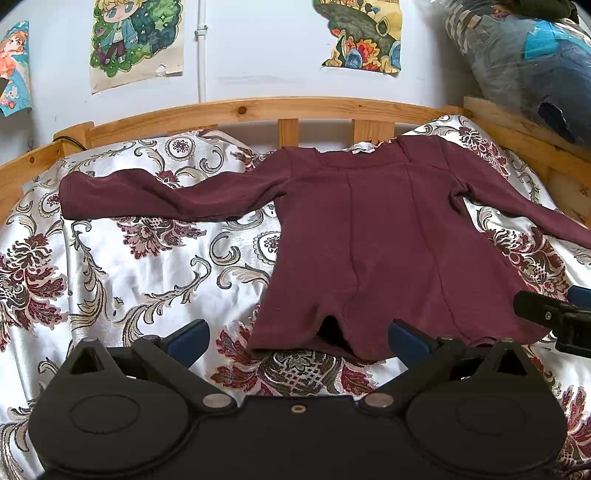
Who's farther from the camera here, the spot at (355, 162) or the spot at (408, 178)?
the spot at (355, 162)
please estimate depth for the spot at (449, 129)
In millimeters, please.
552 mm
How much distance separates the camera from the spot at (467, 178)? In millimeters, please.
466 mm
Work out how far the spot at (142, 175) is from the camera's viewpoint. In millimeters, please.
354 mm
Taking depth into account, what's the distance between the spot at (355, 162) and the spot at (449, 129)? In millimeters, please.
268 mm
